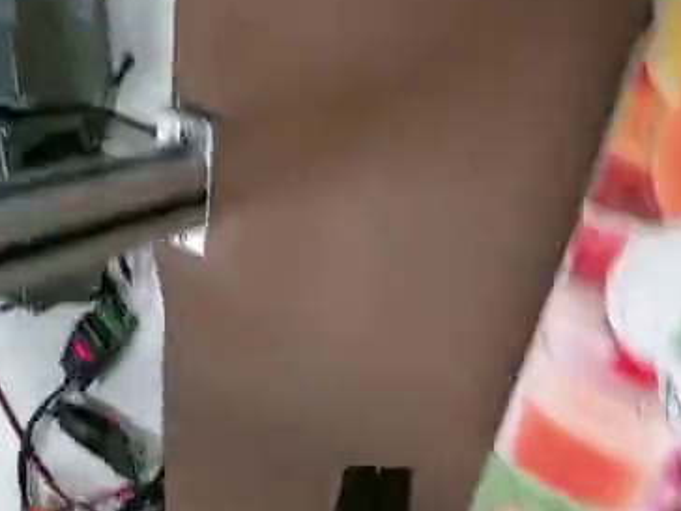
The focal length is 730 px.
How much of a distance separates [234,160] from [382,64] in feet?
0.354

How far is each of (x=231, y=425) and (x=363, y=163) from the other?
20.3 cm

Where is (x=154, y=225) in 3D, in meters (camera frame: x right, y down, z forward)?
(-0.094, -0.016, 0.384)

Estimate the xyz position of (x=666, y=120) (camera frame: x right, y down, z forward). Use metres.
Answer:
(0.095, -0.039, 0.201)

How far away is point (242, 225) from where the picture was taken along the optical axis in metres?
0.402

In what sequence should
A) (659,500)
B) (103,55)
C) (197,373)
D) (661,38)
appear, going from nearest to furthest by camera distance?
(661,38) → (659,500) → (103,55) → (197,373)

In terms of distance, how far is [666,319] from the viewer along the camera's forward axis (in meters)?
0.218

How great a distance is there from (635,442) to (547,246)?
0.092 meters

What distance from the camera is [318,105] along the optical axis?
0.349m

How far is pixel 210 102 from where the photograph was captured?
39.1 centimetres

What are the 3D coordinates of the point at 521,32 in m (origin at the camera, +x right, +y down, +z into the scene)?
(0.072, -0.088, 0.280)

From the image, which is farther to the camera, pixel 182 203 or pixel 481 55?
pixel 182 203

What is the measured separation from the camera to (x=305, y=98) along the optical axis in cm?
35.3

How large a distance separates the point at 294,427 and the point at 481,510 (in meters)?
0.156

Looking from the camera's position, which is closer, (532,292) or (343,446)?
(532,292)

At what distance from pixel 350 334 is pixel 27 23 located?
234 mm

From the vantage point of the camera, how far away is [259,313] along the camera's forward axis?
414 millimetres

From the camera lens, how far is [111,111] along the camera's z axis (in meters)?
0.448

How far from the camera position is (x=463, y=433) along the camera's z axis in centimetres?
35.2

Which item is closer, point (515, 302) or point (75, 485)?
point (515, 302)

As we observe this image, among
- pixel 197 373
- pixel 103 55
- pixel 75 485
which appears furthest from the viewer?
pixel 75 485

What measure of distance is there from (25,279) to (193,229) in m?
0.102

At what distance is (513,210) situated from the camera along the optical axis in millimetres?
303
